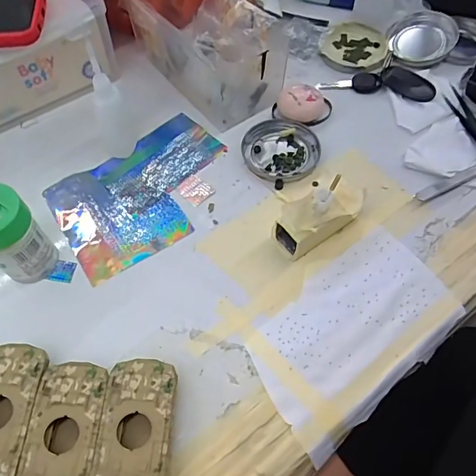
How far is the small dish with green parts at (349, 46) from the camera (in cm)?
50.6
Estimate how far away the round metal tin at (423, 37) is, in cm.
49.7
